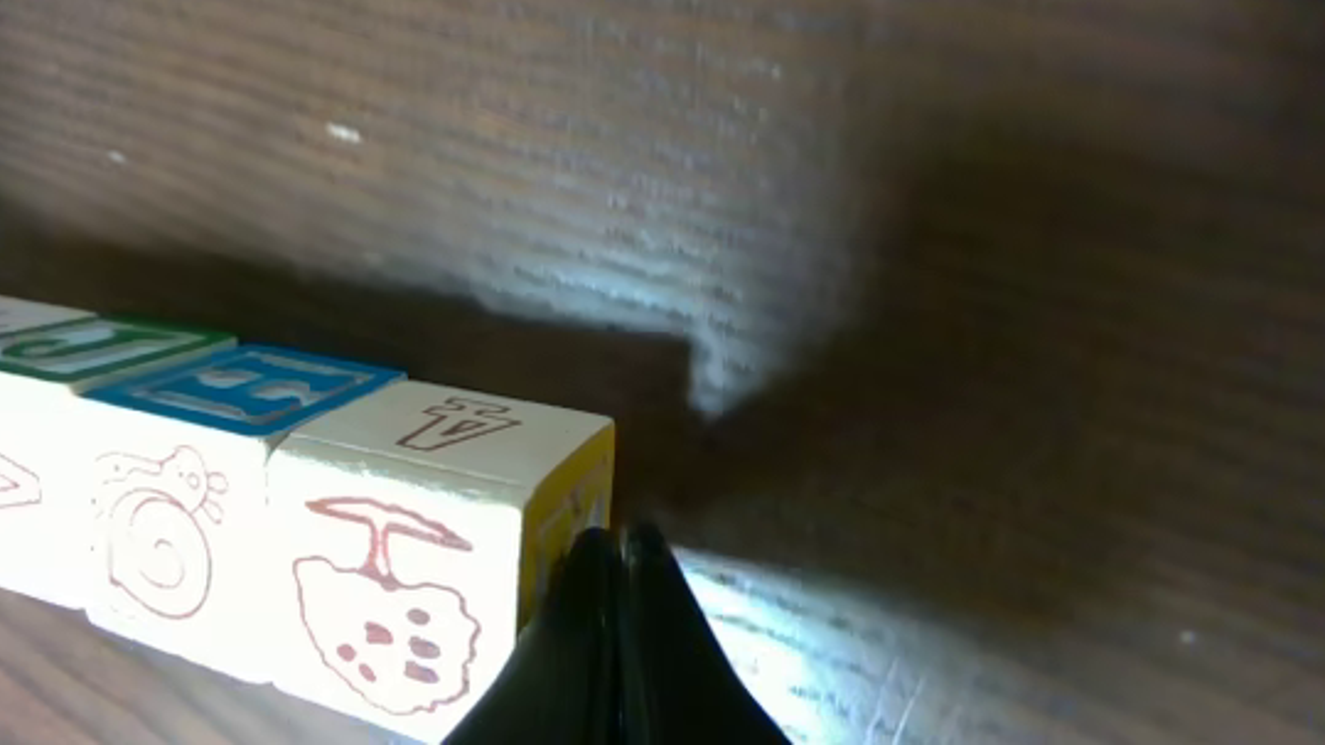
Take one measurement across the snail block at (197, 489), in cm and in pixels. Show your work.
Physical size ~ 3.9 cm
Opposite edges: (133, 638), (260, 347)
Apparent size = sqrt((260 - 133)**2 + (638 - 347)**2) = 318 px
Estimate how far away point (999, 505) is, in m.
0.088
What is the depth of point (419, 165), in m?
0.106
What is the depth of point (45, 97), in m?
0.128
